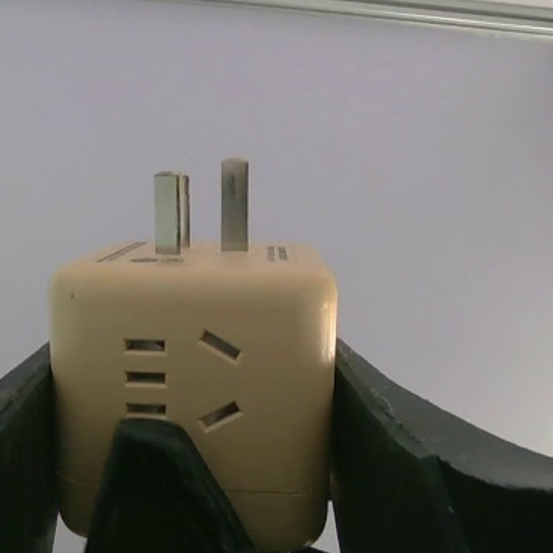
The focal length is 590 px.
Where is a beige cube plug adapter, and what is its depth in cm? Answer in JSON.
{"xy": [208, 339], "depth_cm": 10.8}
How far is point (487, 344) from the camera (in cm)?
75.3
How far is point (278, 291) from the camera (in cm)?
10.6
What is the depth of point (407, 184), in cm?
76.8
